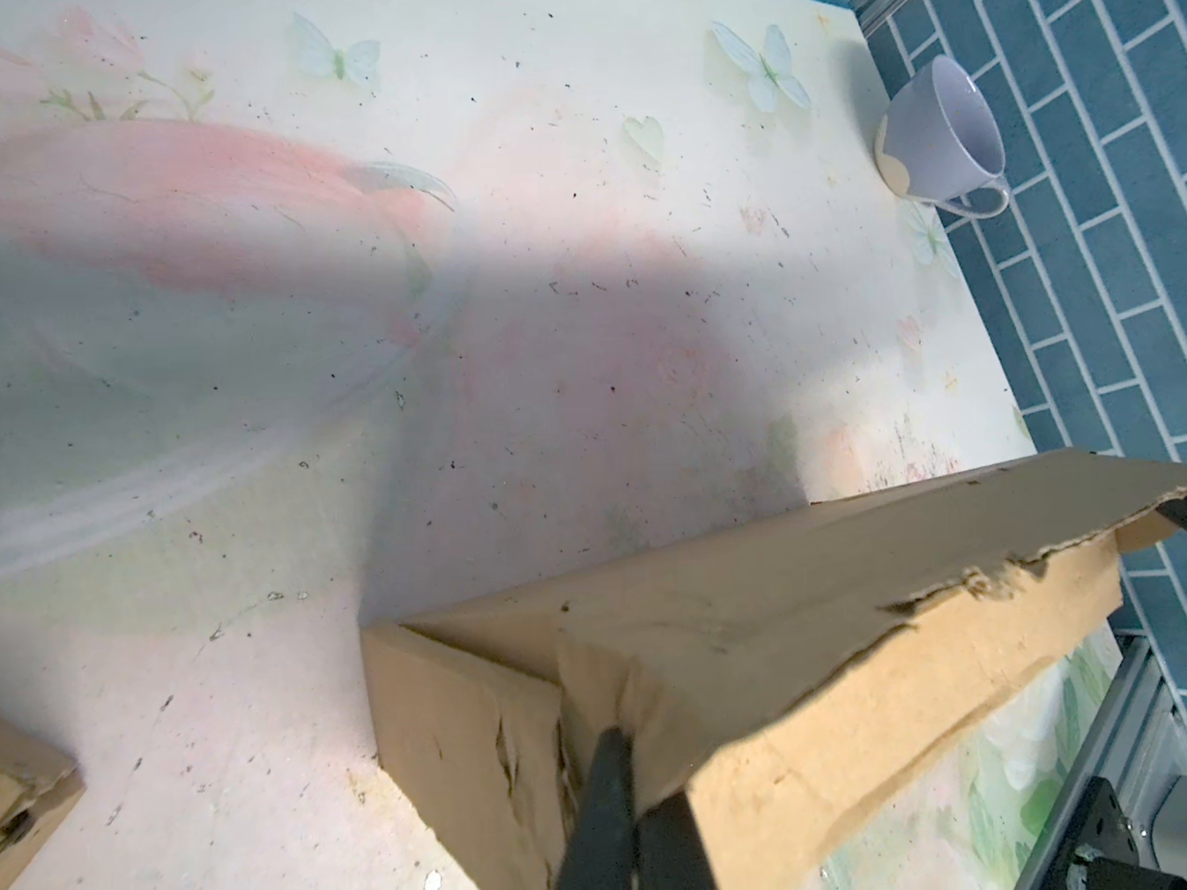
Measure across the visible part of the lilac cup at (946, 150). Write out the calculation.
Real span ≈ 12.8 cm
Opposite edges: (891, 190), (994, 116)
Span in the image = √((994 − 891)² + (190 − 116)²) = 127 px
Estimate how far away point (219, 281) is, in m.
0.246
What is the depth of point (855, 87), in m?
0.617
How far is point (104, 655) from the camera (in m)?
0.197
